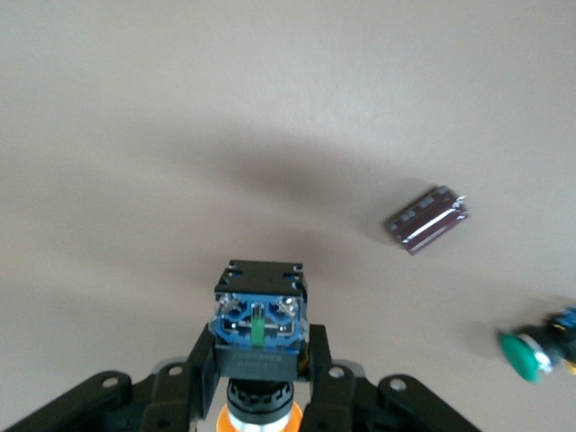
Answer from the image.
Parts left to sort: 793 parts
Input: How far off is pixel 536,339 from pixel 382,301, in cm? Reply in plain English.
Output: The segment joining pixel 382,301 and pixel 536,339 has a length of 12.3 cm.
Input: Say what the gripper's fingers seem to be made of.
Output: The gripper's fingers seem to be made of black plastic.
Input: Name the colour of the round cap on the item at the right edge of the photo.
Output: Green
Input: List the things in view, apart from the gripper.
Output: Two push button switches, a dark brown cylindrical component
Input: Work out how much farther pixel 473,49 lies from the camera than the small yellow-capped push button at 258,337 does. (in cm) Reply in plain English.
Output: Along the viewing axis, pixel 473,49 lies beyond the small yellow-capped push button at 258,337 by 11.6 cm.
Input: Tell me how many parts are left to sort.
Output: There are 793 parts left to sort.
Input: How far is it from the small yellow-capped push button at 258,337 over to pixel 553,94, in cm? Reply in plain English.
Output: In the real scene, the small yellow-capped push button at 258,337 and pixel 553,94 are separated by 27.2 cm, point to point.
